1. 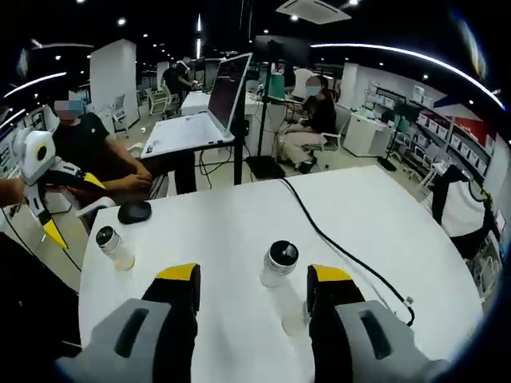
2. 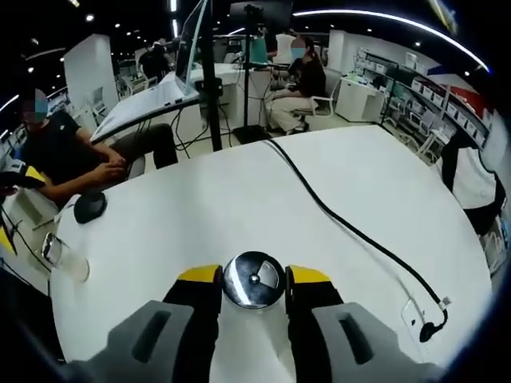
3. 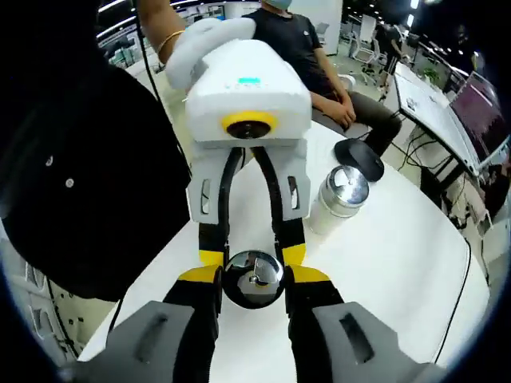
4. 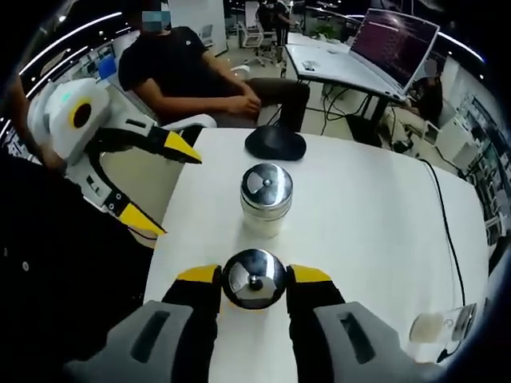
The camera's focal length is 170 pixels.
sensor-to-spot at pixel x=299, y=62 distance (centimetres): 27.3
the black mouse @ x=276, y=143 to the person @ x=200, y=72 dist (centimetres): 63.2
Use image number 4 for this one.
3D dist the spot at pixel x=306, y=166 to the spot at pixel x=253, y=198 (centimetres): 16.4
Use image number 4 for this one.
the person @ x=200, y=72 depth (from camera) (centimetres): 59.0
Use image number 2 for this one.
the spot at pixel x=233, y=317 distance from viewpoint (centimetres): 14.6
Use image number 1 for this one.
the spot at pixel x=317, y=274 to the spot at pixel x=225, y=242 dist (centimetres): 32.3
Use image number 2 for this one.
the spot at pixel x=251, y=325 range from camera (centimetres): 14.1
